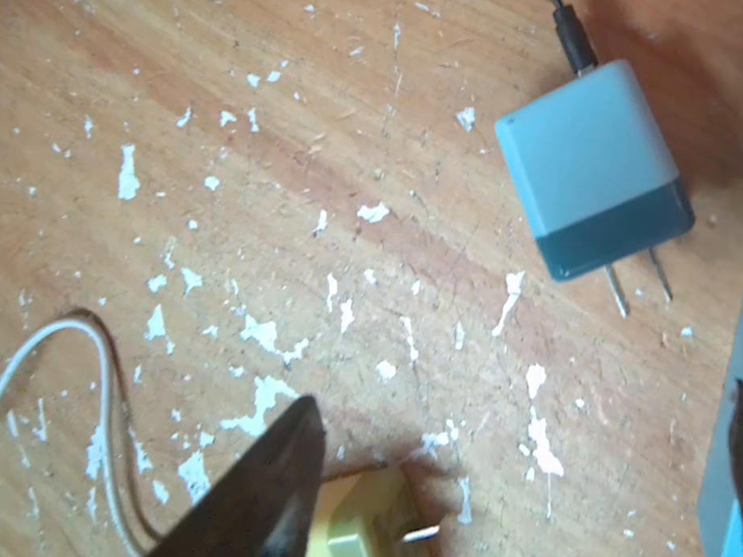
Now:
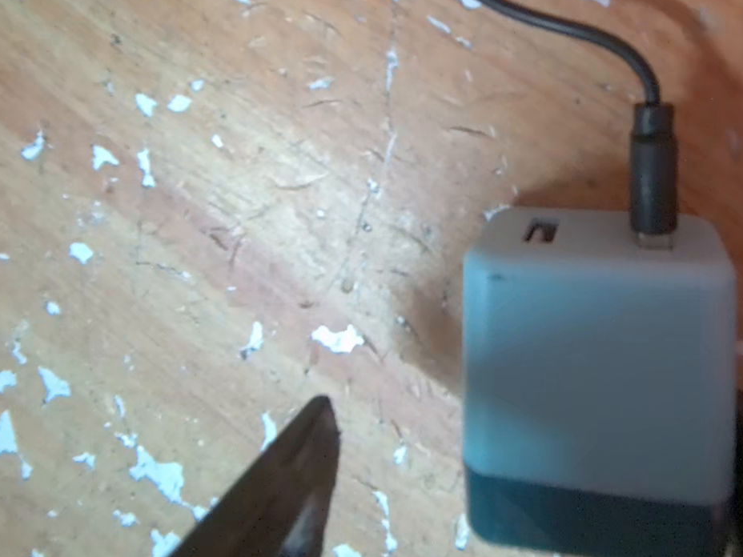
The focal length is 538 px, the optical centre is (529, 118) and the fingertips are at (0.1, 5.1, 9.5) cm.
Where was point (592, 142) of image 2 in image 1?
[513, 61]
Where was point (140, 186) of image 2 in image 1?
[250, 132]
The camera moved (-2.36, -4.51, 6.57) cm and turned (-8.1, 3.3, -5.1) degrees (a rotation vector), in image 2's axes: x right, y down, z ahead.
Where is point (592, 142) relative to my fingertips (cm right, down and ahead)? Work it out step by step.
Match in image 1: (513, 61)
Lens distortion: small
Without the rotation = (513, 61) rotated by (8.1, -3.3, 5.1) degrees = (490, -20)
Shift in y = -20 - 142 = -162 px
Pixels from centre = -20 - 118 = -138 px
Depth = (focal length * move down - pixels from centre * move ahead) / shift = (538 * (-4.51) - (-138) * 6.57) / (-162) = (-2426.38 - (-906.66)) / (-162) = -1519.72 / (-162) = 9.4 cm
Right of the camera = (x - centre x) * depth / focal length = (592 - 529) * 9.4 / 538 = 1.1 cm
Down from the camera = (y - centre y) * depth / focal length = (142 - 118) * 9.4 / 538 = 0.4 cm
From the fingertips = (right, down, depth) - fingertips = (1.1, 0.4, 9.4) - (0.1, 5.1, 9.5) = (1.0, -4.7, -0.1) cm
Between the fingers? no
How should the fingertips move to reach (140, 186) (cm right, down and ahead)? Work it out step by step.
Match in image 1: (250, 132)
Lens distortion: small
Without the rotation = (250, 132) rotated by (8.1, -3.3, 5.1) degrees = (210, 27)
Shift in y = 27 - 186 = -159 px
Pixels from centre = 27 - 118 = -91 px
Depth = (focal length * move down - pixels from centre * move ahead) / shift = (538 * (-4.51) - (-91) * 6.57) / (-159) = (-2426.38 - (-597.87)) / (-159) = -1828.51 / (-159) = 11.5 cm
Right of the camera = (x - centre x) * depth / focal length = (140 - 529) * 11.5 / 538 = -8.3 cm
Down from the camera = (y - centre y) * depth / focal length = (186 - 118) * 11.5 / 538 = 1.5 cm
From the fingertips = (right, down, depth) - fingertips = (-8.3, 1.5, 11.5) - (0.1, 5.1, 9.5) = (-8.4, -3.6, 2.0) cm
Between the fingers? no
